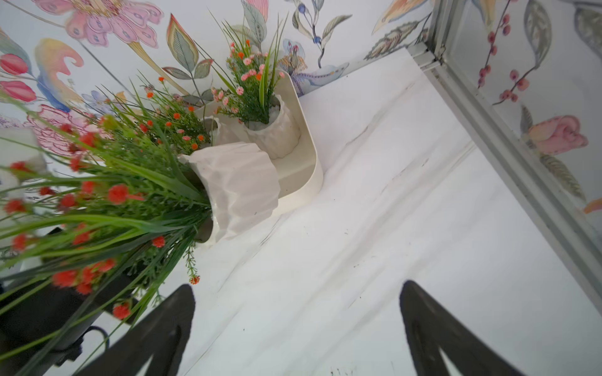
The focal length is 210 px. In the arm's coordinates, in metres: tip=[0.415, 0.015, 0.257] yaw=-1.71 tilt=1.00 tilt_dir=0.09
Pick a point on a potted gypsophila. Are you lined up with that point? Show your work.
Potted gypsophila: at (240, 185)
Where the gripper would land if lowered straight down: (351, 303)
Gap right in the image: about -0.070 m
Gap up in the image: about 0.086 m
Image right, in the arm's axes = (cos(yaw), sin(yaw)) = (cos(-1.71), sin(-1.71)) = (-0.139, -0.990)
Image up, in the arm's axes = (-sin(yaw), cos(yaw)) = (0.990, -0.139)
Move = gap right * image right + gap up * image up = -0.070 * (-0.139, -0.990) + 0.086 * (0.990, -0.139) = (0.095, 0.057) m
New position = tip + move = (0.415, 0.015) + (0.095, 0.057) = (0.510, 0.072) m
Distance to move = sqrt(0.095^2 + 0.057^2) = 0.111 m
Lined up (within 0.02 m)? 0.111 >= 0.02, so no
